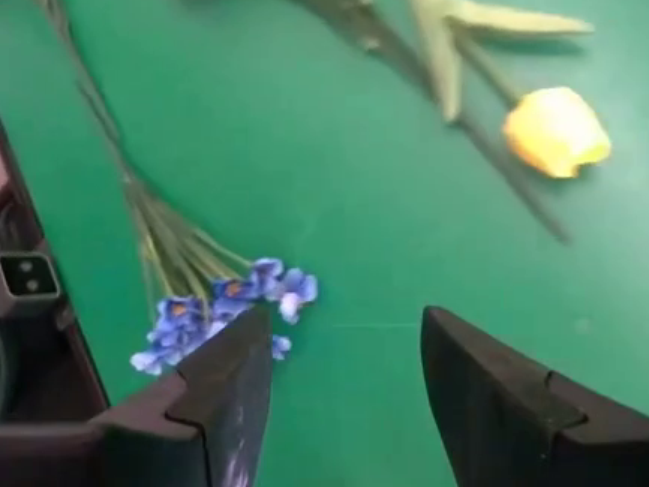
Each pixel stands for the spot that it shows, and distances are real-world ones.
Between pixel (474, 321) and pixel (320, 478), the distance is 139 mm.
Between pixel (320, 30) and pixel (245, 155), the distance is 96 mm.
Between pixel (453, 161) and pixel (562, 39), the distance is 82 mm.
